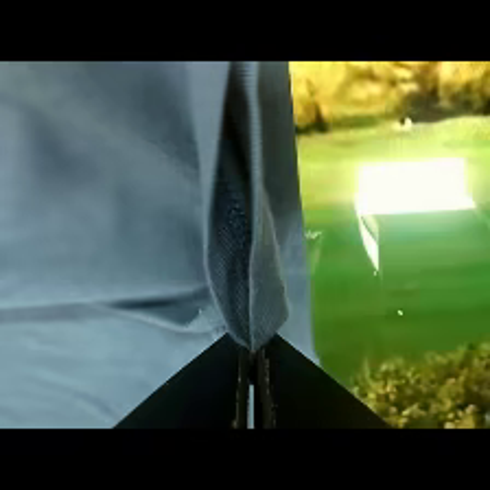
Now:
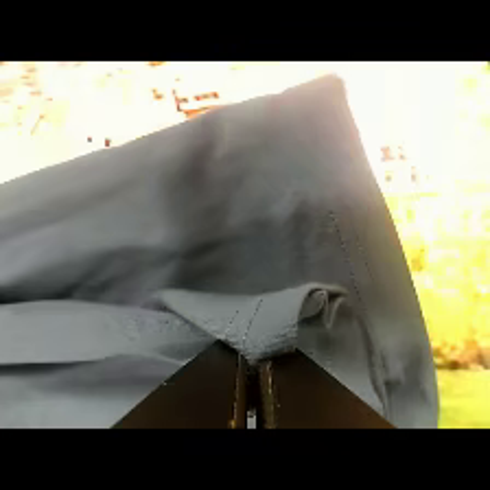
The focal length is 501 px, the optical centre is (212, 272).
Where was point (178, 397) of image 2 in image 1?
on the gripper
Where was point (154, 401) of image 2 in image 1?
on the gripper
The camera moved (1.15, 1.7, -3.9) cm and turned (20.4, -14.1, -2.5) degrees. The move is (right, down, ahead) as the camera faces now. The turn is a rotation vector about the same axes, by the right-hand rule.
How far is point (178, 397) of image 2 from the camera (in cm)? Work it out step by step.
Match in image 1: it moves with the camera, so can't triangulate
Depth: about 11.3 cm
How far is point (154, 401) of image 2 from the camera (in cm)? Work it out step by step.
Match in image 1: it moves with the camera, so can't triangulate
Depth: about 11.5 cm
